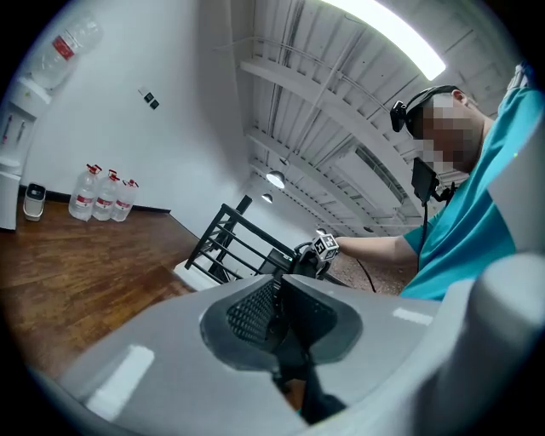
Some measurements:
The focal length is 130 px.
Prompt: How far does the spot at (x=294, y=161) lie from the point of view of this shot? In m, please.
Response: Close to 3.318 m.

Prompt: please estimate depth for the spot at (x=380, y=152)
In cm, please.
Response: I'd estimate 161.3 cm.

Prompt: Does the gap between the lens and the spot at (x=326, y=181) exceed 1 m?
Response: yes

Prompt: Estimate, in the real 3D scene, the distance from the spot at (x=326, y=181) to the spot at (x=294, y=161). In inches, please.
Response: About 41.4 in.

